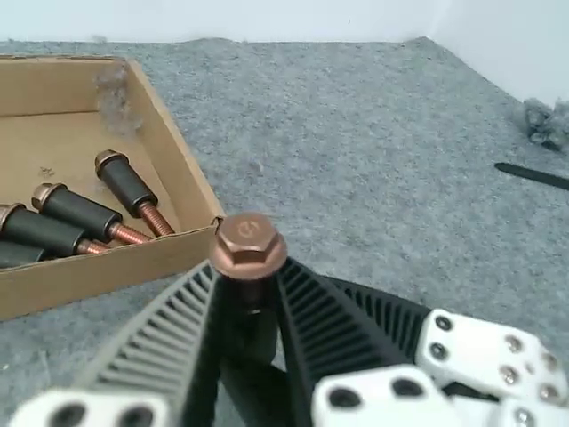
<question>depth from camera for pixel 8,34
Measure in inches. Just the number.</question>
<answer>12.8</answer>
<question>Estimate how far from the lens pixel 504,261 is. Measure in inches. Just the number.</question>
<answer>11.3</answer>
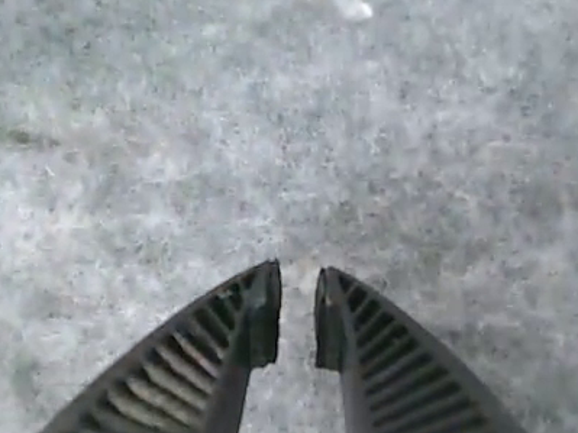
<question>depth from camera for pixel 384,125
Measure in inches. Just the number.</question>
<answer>5.3</answer>
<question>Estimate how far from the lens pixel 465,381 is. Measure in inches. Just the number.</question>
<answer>3.6</answer>
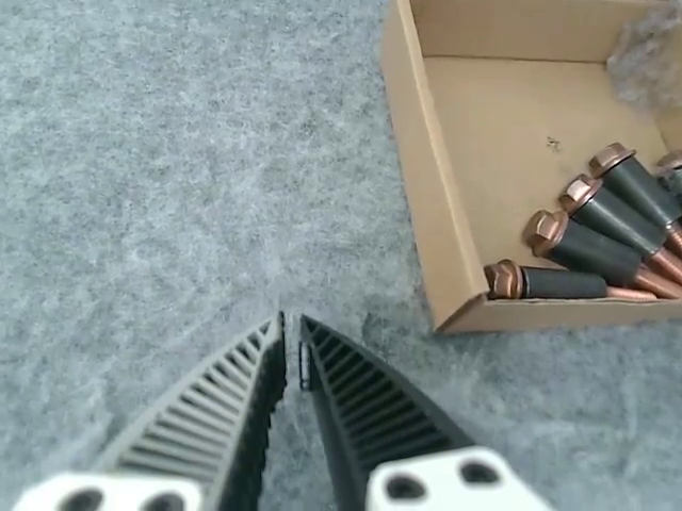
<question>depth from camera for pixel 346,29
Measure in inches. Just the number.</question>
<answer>9.7</answer>
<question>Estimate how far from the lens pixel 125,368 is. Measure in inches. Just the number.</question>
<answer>6.3</answer>
